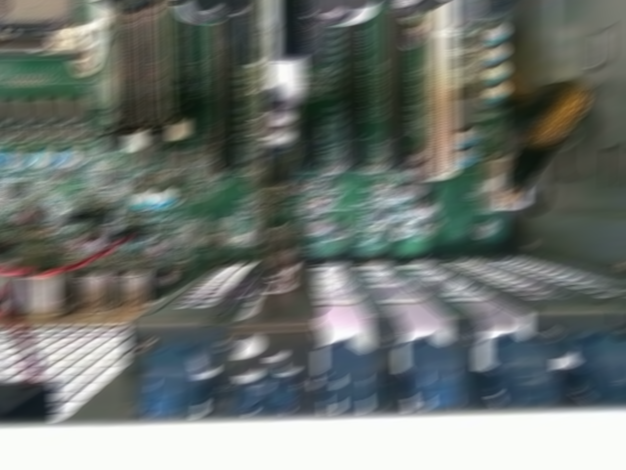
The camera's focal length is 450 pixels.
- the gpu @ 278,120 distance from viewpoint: 16.2 cm
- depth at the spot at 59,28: 20.9 cm
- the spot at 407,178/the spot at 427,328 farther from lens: the spot at 407,178
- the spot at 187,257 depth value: 22.2 cm
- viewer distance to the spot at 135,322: 11.3 cm
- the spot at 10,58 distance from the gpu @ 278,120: 14.9 cm
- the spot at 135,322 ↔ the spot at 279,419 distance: 5.8 cm
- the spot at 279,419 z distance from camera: 7.2 cm
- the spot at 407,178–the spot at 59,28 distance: 18.1 cm
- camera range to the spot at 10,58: 21.3 cm
